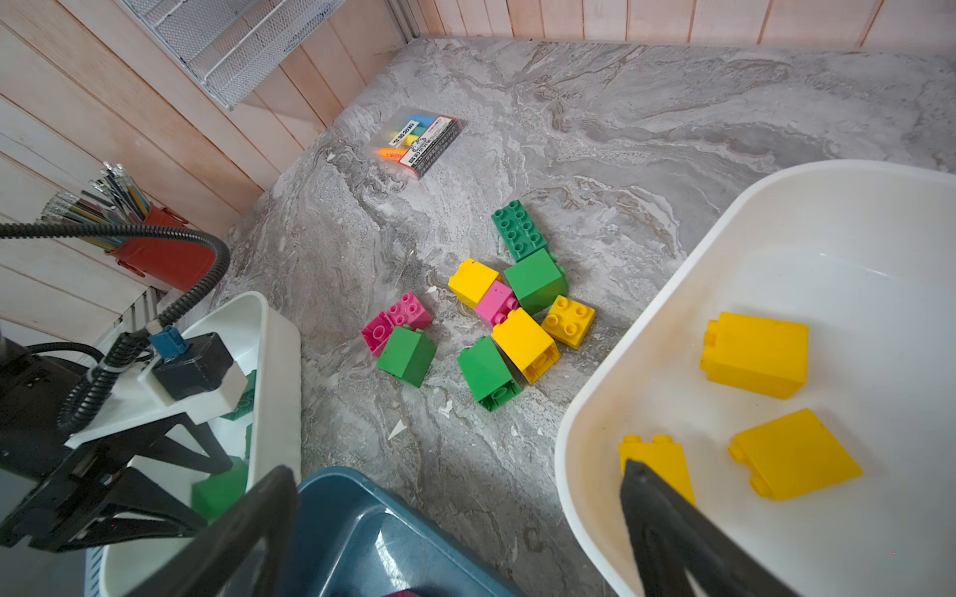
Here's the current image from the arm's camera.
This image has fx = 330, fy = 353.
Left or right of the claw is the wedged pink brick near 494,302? I'd say right.
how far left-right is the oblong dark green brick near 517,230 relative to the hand That's 6.3 cm to the right.
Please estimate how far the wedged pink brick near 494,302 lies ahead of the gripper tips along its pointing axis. About 18.1 cm, forward only.
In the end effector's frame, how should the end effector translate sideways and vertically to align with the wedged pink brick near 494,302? Move 3.5 cm to the right and 4.4 cm down.
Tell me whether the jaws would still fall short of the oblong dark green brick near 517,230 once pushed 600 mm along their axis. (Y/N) N
